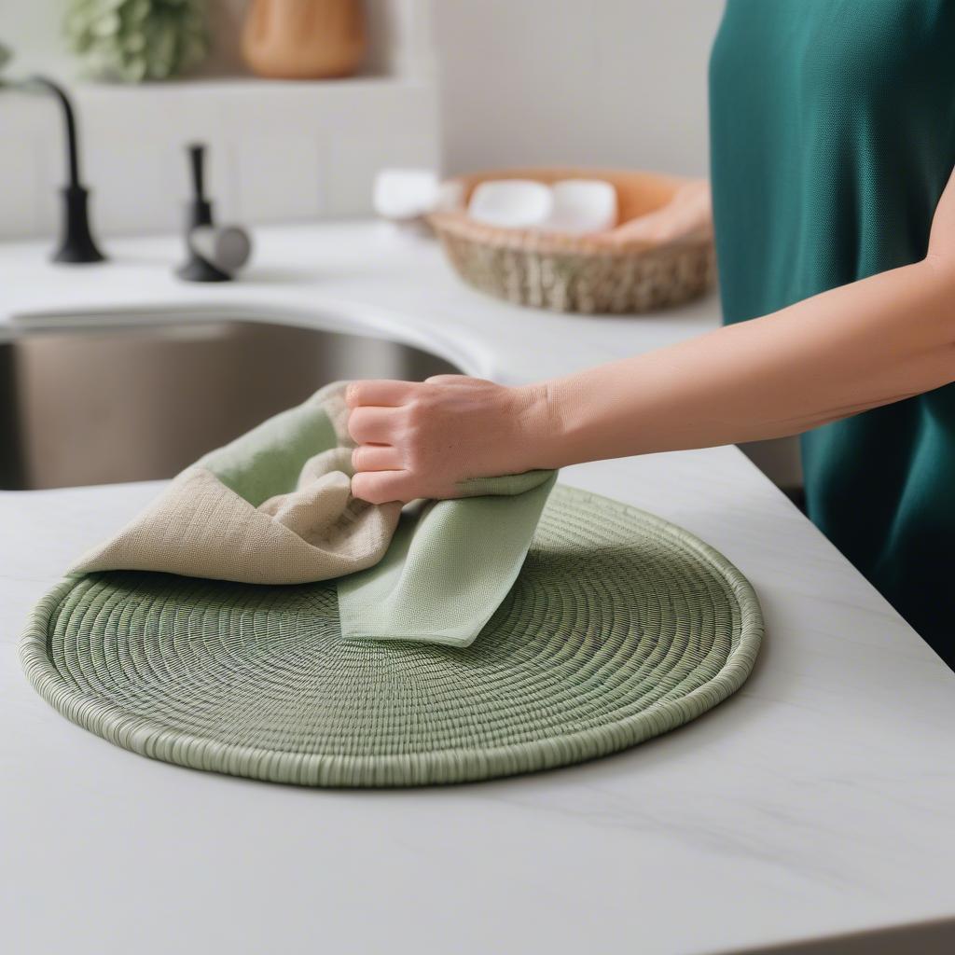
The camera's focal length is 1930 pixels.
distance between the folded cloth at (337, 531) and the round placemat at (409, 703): 7.4 inches
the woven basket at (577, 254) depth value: 62.1 inches
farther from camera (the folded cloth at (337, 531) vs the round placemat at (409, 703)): the folded cloth
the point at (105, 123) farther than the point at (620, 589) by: 36.5 inches
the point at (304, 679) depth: 38.1 inches
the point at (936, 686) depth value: 38.8 inches
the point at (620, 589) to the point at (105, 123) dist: 44.1 inches
